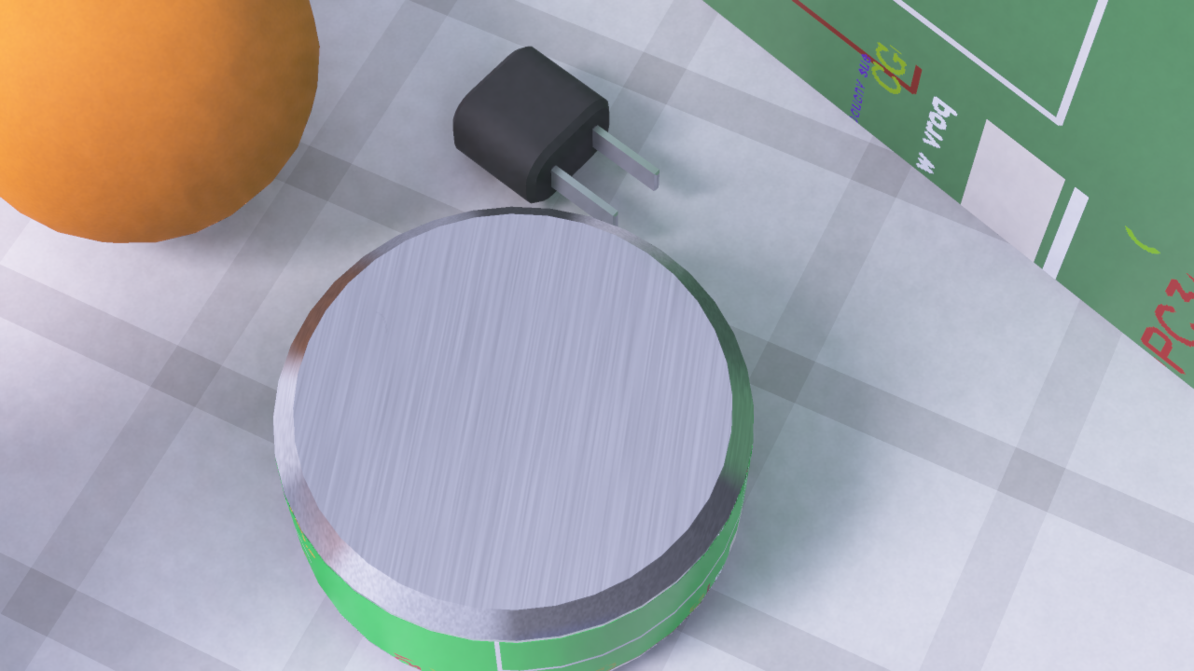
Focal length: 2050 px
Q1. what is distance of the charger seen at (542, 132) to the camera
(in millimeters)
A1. approx. 406 millimetres

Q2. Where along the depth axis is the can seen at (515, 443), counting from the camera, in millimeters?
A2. approx. 356 millimetres

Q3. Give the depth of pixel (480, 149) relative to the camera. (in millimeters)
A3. approx. 411 millimetres

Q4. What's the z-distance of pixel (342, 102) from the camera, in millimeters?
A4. approx. 431 millimetres

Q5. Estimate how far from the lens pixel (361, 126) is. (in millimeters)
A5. approx. 428 millimetres

